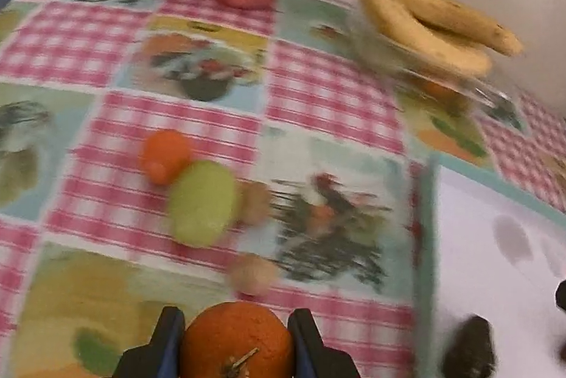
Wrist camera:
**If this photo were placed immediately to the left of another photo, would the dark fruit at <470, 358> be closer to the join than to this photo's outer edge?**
yes

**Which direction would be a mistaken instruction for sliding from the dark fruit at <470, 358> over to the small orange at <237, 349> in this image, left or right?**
right

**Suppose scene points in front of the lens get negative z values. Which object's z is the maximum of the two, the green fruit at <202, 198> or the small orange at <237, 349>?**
the small orange

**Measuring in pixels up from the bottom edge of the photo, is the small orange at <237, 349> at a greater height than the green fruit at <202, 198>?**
no

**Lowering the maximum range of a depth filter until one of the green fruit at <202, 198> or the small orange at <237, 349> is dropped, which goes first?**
the green fruit

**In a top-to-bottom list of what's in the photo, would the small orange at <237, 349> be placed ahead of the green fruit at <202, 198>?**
no

